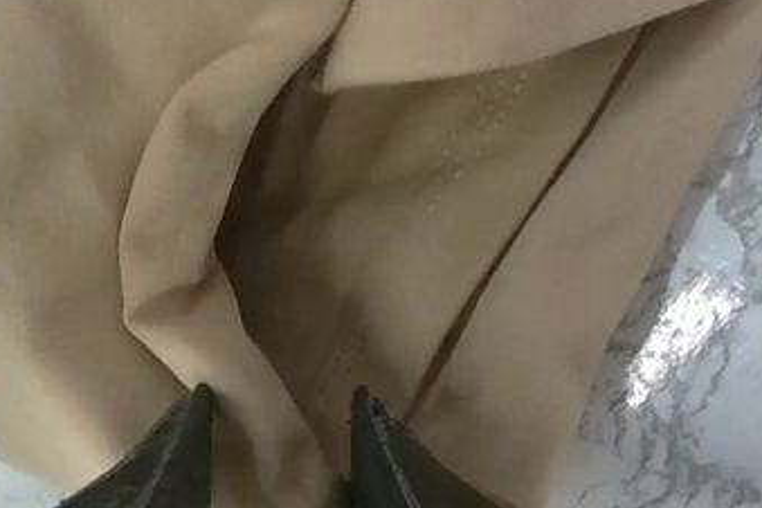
Determine how far the end effector tips are from the tan cloth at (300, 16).
Answer: I'd put it at 6.5 cm.
